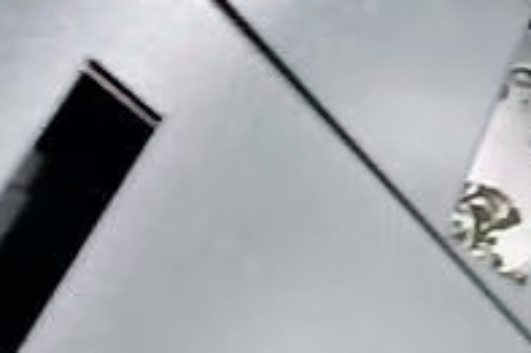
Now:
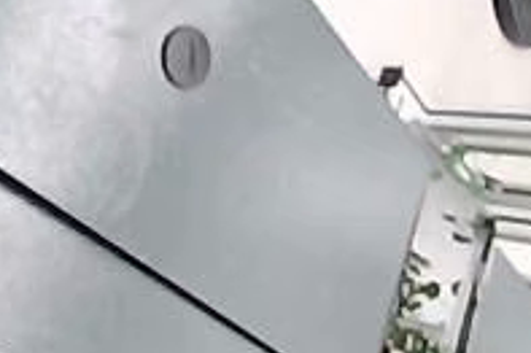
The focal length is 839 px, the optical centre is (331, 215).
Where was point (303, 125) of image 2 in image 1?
out of view
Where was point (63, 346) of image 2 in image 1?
[164, 91]
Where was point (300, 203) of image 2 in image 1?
[399, 18]
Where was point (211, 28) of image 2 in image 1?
out of view
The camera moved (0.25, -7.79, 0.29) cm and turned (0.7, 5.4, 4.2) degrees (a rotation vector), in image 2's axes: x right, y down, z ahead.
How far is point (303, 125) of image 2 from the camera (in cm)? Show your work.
Match in image 1: out of view, so can't triangulate
Depth ≈ 37.2 cm
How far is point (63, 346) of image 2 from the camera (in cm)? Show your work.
Match in image 1: (164, 91)
Lens distortion: small
Corrected for the turn = (164, 91) rotated by (-0.7, -5.4, -4.2) degrees = (72, 114)
Parallax in y = 114 - 346 = -232 px
Pixels from centre = 114 - 215 = -101 px
Depth = (focal length * move down - pixels from centre * move ahead) / parallax = (839 * (-7.79) - (-101) * 0.29) / (-232) = (-6535.81 - (-29.29)) / (-232) = -6506.52 / (-232) = 28.0 cm
